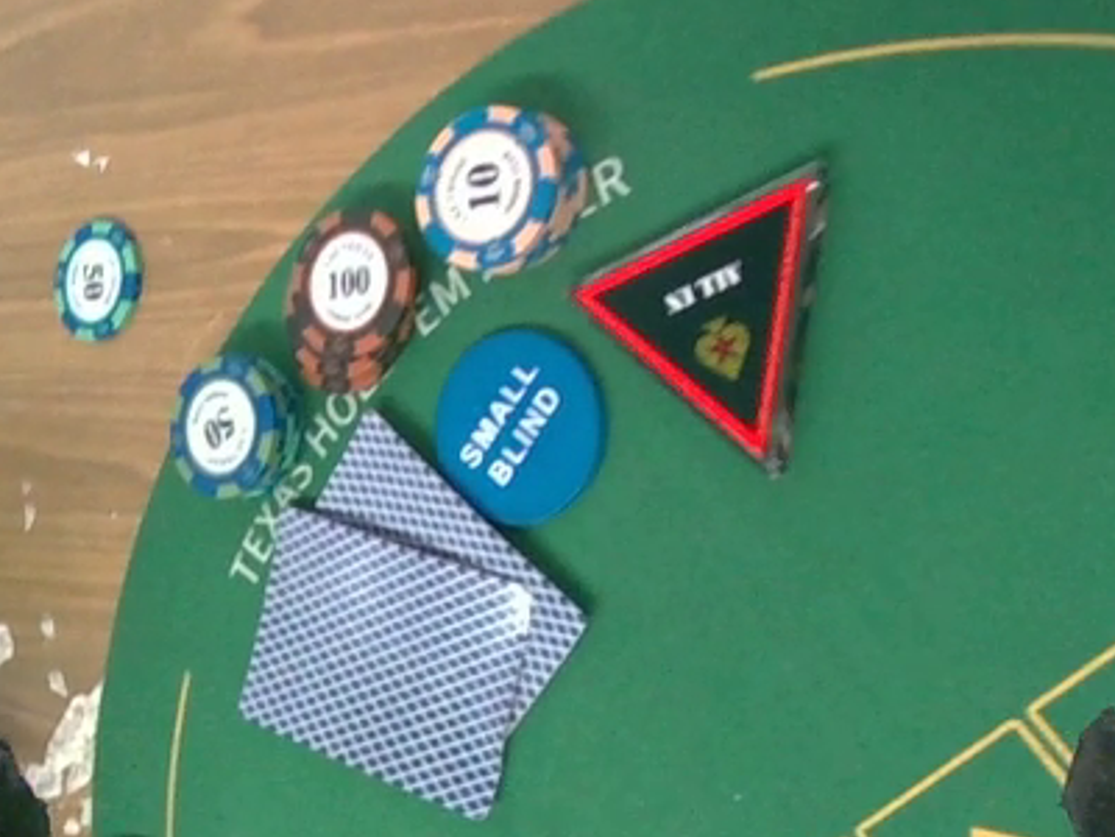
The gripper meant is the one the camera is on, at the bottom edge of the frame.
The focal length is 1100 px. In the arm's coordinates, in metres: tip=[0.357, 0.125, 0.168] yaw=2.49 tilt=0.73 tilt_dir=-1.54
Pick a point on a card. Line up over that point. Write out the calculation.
Card: pixel (386, 657)
Spot straight below the gripper: (917, 631)
Offset right in the image ≈ -0.138 m
Offset up in the image ≈ -0.012 m
Image right, in the arm's axes = (cos(yaw), sin(yaw)) = (cos(2.49), sin(2.49)) = (-0.795, 0.606)
Image up, in the arm's axes = (-sin(yaw), cos(yaw)) = (-0.606, -0.795)
Move = offset right × image right + offset up × image up = -0.138 × (-0.795, 0.606) + (-0.012) × (-0.606, -0.795) = (0.117, -0.074) m
Goal = tip + move = (0.357, 0.125) + (0.117, -0.074) = (0.474, 0.051) m
Length of the move = √(0.117² + (-0.074)²) = 0.138 m
Already lined up (within 0.02 m)? 0.138 ≥ 0.02, so no
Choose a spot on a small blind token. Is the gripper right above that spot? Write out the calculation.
Small blind token: pixel (522, 411)
Spot straight below the gripper: (917, 631)
Offset right in the image ≈ -0.093 m
Offset up in the image ≈ 0.051 m
Image right, in the arm's axes = (cos(yaw), sin(yaw)) = (cos(2.49), sin(2.49)) = (-0.795, 0.606)
Image up, in the arm's axes = (-sin(yaw), cos(yaw)) = (-0.606, -0.795)
Move = offset right × image right + offset up × image up = -0.093 × (-0.795, 0.606) + 0.051 × (-0.606, -0.795) = (0.043, -0.097) m
Goal = tip + move = (0.357, 0.125) + (0.043, -0.097) = (0.400, 0.028) m
Length of the move = √(0.043² + (-0.097)²) = 0.106 m
Lined up (within 0.02 m)? 0.106 ≥ 0.02, so no
